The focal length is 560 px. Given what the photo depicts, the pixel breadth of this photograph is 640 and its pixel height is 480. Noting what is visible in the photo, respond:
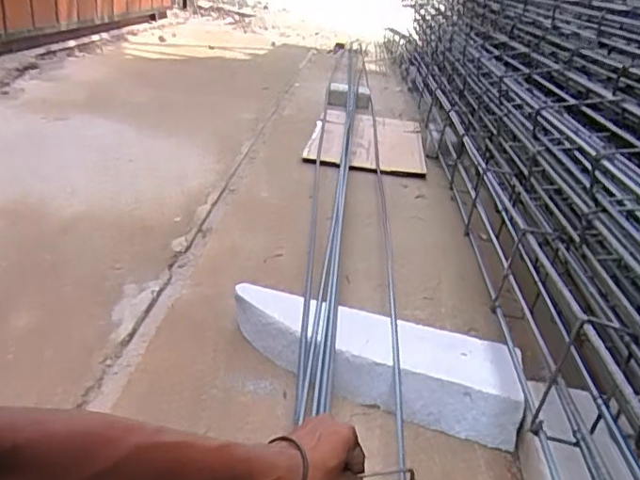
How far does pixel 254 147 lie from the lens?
190.2 cm

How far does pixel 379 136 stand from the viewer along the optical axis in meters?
2.172

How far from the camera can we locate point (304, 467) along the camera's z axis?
0.502m

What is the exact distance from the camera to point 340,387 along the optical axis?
83.2 centimetres

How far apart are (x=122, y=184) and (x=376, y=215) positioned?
2.329 ft

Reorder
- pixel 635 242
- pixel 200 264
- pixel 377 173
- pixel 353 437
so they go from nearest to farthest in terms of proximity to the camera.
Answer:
pixel 353 437 < pixel 635 242 < pixel 200 264 < pixel 377 173

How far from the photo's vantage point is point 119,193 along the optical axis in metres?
1.492

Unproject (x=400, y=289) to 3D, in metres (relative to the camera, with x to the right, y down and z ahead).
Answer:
(0.167, 0.102, 1.159)

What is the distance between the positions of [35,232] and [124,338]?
0.450 metres

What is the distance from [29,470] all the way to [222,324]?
0.648 metres

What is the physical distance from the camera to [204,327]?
39.24 inches

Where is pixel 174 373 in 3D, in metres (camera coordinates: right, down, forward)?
(-0.229, 0.210, 0.881)

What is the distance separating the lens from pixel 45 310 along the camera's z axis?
98.3cm

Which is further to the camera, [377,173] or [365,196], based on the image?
[377,173]

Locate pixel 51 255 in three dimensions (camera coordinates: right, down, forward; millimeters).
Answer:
(-542, 31, 1129)

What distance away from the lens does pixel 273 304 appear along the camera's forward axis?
0.937m

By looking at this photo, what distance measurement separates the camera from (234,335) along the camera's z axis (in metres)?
0.967

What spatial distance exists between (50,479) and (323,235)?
3.174 feet

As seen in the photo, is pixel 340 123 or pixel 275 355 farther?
pixel 340 123

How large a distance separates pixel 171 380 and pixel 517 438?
1.695ft

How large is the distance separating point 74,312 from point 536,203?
87.8 cm

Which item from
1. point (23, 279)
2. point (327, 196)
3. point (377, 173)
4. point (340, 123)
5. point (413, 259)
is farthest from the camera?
point (340, 123)
